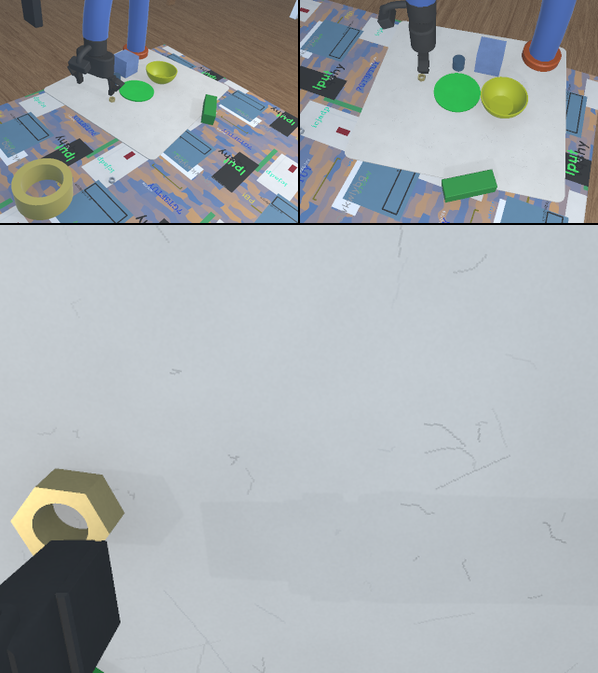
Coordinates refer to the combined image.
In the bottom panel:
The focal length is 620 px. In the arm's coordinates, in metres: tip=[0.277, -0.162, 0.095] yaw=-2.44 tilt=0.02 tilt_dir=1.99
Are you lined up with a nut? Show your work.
Nut: at (73, 494)
Spot straight below the gripper: (365, 530)
Offset right in the image ≈ -0.054 m
Offset up in the image ≈ 0.015 m
Image right, in the arm's axes = (cos(yaw), sin(yaw)) = (cos(-2.44), sin(-2.44)) = (-0.764, -0.645)
Image up, in the arm's axes = (-sin(yaw), cos(yaw)) = (0.645, -0.764)
Move = offset right * image right + offset up * image up = -0.054 * (-0.764, -0.645) + 0.015 * (0.645, -0.764) = (0.051, 0.023) m
New position = tip + move = (0.277, -0.162) + (0.051, 0.023) = (0.328, -0.139) m
Distance to move = sqrt(0.051^2 + 0.023^2) = 0.056 m
Lined up (within 0.02 m)? 0.056 >= 0.02, so no
